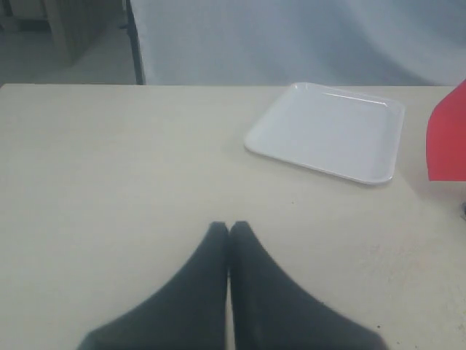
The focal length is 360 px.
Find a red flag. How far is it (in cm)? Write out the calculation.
Position in the image: (450, 143)
Edges: (445, 96), (445, 180)
Apparent span = 180 - 96 = 84 px
Actual span ~ 9.1 cm
Distance from the camera = focal length * actual span / apparent span = 360 * 9.1 / 84 = 39.0 cm
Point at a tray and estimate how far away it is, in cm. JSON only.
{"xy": [327, 130], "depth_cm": 53.1}
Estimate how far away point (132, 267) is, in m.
0.33
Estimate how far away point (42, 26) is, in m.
2.91
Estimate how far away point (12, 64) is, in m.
2.40
